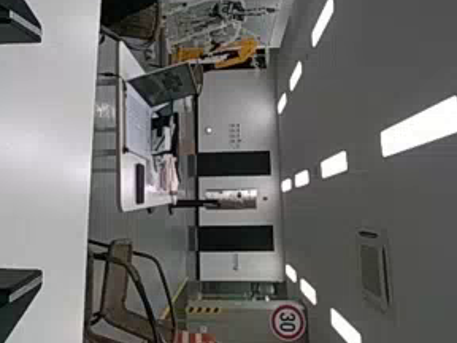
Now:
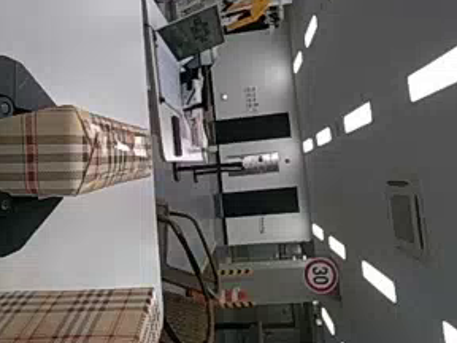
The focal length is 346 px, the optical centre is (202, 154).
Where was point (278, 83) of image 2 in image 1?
[262, 122]
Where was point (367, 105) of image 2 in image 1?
[343, 154]
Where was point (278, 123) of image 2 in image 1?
[259, 160]
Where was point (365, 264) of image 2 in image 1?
[334, 312]
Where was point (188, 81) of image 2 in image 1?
[158, 128]
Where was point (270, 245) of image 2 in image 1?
[243, 283]
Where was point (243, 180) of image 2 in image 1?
[220, 214]
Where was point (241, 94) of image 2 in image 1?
[225, 129]
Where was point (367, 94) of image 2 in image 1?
[343, 144]
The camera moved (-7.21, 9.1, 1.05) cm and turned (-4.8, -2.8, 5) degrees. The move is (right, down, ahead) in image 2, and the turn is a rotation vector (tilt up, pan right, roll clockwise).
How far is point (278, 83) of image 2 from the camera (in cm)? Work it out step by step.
Same point in image 1: (262, 122)
Lens distortion: small
Corrected for the turn = (262, 122) rotated by (4.8, 2.8, -5) degrees = (276, 86)
Parallax in y = 86 - 83 = 3 px, too small to triangulate
Estimated depth: about 922.8 cm
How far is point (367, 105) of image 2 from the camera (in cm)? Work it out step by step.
Same point in image 1: (343, 154)
Lens distortion: small
Corrected for the turn = (343, 154) rotated by (4.8, 2.8, -5) degrees = (362, 111)
Parallax in y = 111 - 105 = 6 px, too small to triangulate
Estimated depth: about 471.3 cm
